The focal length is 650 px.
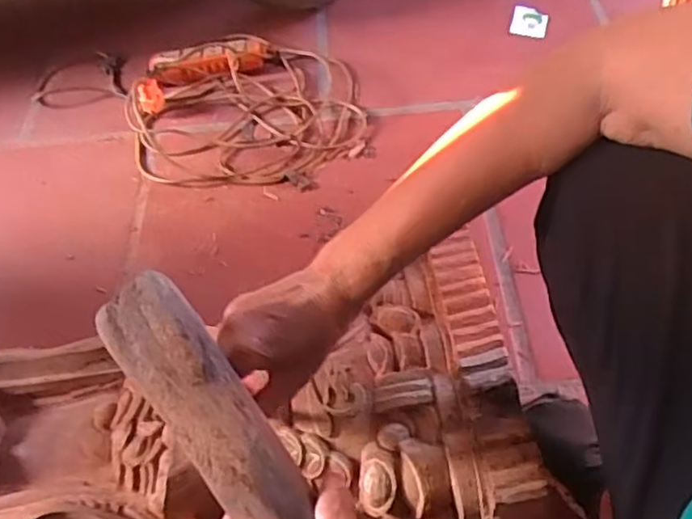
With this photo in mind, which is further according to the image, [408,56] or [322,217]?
[408,56]

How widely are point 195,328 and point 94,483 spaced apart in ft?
0.881

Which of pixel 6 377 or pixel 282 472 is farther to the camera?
pixel 6 377

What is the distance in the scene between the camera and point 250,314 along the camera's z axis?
16.83 inches

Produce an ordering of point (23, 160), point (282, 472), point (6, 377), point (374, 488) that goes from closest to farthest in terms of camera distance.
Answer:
point (282, 472) < point (374, 488) < point (6, 377) < point (23, 160)

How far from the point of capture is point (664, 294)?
38.1 centimetres

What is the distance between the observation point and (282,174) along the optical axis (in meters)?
0.967

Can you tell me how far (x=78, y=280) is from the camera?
35.15 inches

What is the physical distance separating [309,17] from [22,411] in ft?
2.973

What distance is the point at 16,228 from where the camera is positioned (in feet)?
3.153

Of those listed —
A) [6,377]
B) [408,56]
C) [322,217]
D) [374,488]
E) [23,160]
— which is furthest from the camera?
[408,56]

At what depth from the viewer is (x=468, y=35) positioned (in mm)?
1160

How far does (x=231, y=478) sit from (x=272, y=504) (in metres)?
0.027

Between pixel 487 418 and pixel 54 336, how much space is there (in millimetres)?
585

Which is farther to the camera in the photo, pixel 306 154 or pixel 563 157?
pixel 306 154

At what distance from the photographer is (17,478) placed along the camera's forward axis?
1.880ft

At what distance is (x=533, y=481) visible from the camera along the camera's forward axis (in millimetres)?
460

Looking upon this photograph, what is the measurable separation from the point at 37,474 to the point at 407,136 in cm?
69.8

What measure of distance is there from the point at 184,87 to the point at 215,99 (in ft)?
0.190

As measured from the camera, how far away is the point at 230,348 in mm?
416

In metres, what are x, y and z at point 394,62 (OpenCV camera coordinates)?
(0.086, -0.350, 1.148)

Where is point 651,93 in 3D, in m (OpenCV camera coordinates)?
(0.155, -0.084, 0.327)

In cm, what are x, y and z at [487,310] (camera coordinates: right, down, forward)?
(12.2, 4.4, 55.3)
